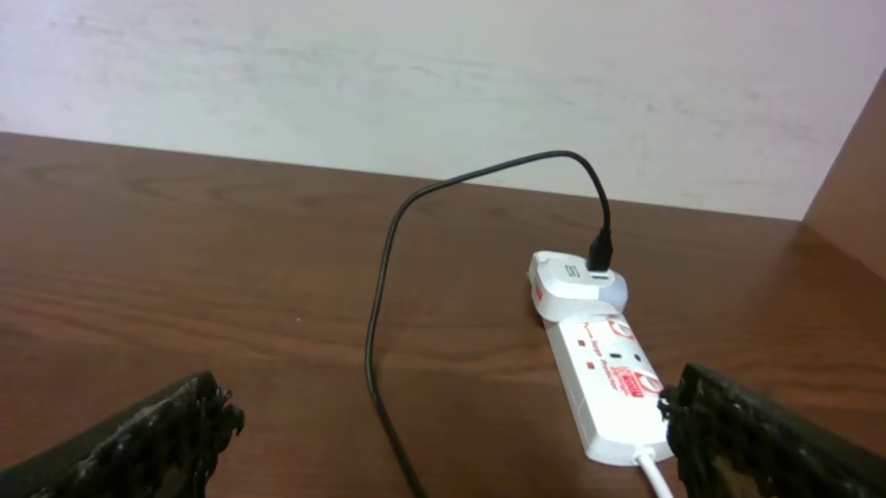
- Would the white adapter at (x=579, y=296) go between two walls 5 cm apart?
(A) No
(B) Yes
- A
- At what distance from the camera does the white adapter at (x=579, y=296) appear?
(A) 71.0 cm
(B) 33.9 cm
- B
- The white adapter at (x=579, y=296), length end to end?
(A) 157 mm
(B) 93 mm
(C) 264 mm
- A
